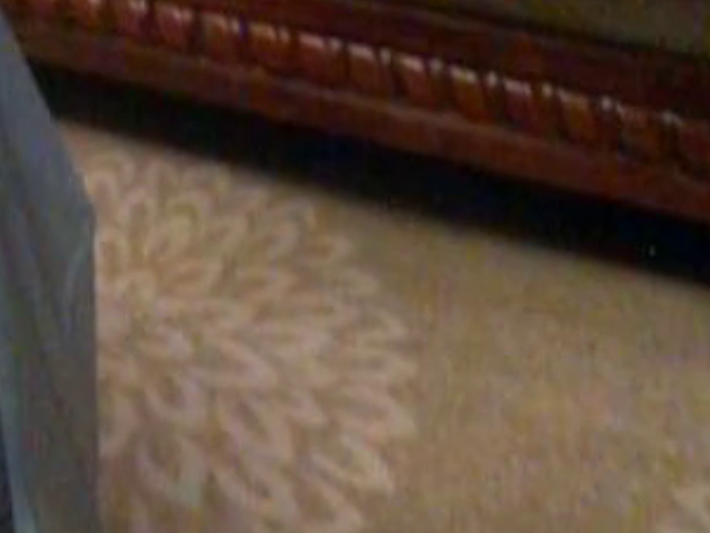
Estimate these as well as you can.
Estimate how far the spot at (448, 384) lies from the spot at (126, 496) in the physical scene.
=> I get 238 mm.
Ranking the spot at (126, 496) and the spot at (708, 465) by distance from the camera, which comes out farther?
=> I'd go with the spot at (708, 465).
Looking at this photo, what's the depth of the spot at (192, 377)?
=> I'd say 524 mm.
